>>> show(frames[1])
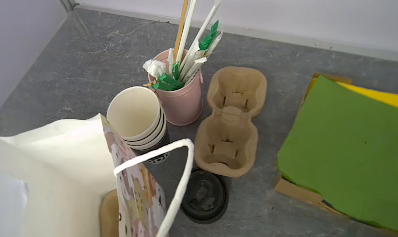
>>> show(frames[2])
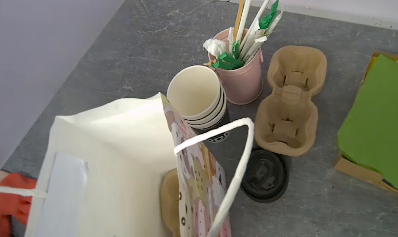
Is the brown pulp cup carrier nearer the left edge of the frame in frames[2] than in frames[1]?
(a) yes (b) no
b
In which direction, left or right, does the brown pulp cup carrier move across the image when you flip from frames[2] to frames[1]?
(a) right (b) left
b
